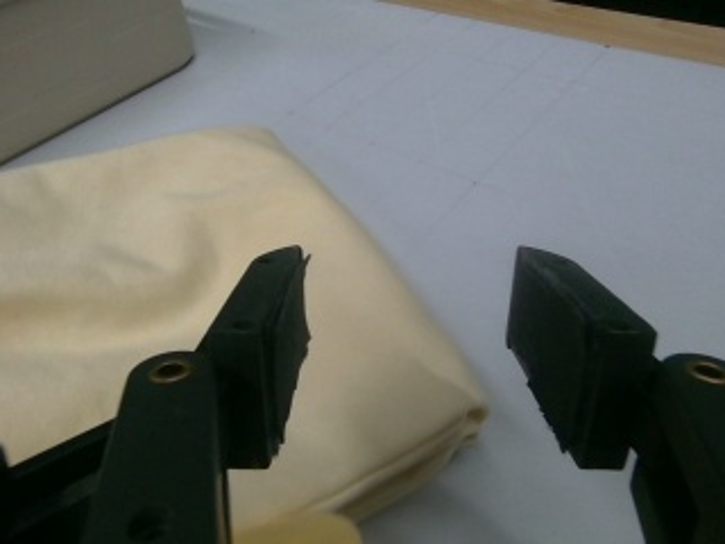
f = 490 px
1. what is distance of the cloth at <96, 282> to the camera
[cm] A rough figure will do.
16
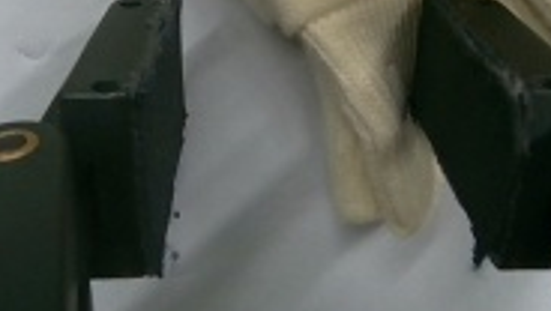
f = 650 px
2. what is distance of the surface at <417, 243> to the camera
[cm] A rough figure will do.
11
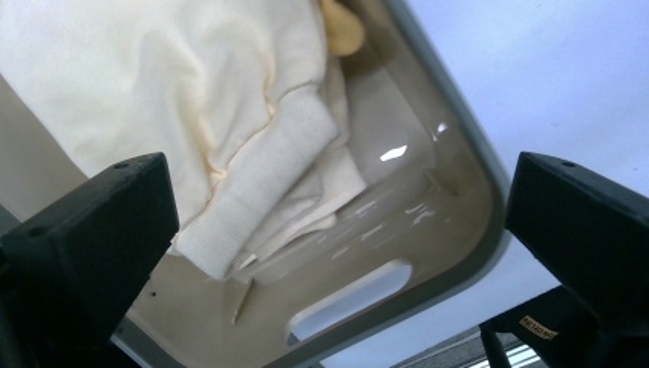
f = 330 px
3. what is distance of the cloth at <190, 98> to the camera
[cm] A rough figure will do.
17
